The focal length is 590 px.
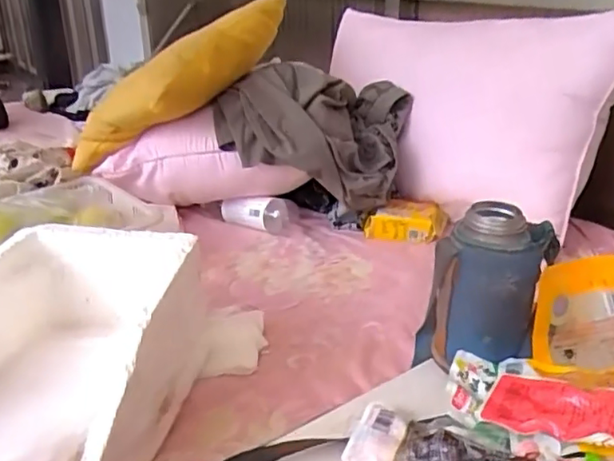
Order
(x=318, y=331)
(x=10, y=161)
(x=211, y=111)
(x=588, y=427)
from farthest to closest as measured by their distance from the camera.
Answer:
(x=10, y=161) > (x=211, y=111) > (x=318, y=331) > (x=588, y=427)

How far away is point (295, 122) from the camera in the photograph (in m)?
0.987

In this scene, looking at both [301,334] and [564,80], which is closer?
[301,334]

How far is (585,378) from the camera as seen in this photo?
51.6cm

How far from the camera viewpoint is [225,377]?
677mm

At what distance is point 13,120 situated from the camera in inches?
75.12

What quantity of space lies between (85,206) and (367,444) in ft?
1.939

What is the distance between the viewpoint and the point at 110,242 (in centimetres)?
68.6

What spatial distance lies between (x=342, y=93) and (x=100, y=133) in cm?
43.3

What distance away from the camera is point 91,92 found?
1.947 meters

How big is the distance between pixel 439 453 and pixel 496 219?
0.215 m

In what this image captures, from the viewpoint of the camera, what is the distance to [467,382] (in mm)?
538

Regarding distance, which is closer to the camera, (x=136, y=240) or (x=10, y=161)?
(x=136, y=240)

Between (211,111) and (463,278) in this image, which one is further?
(211,111)

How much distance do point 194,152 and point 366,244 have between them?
0.330 m

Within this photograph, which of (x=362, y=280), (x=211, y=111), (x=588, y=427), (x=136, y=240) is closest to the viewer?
(x=588, y=427)

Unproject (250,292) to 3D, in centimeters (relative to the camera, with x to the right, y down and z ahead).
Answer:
(-8.1, 8.8, 85.0)

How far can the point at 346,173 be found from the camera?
928 millimetres

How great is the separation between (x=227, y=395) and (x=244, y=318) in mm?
113

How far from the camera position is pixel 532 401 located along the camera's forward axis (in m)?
0.494

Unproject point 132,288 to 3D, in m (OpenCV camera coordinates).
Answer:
(-0.199, 0.066, 0.681)

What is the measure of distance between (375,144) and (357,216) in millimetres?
134

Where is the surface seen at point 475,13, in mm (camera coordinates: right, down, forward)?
(314, -405, 1066)
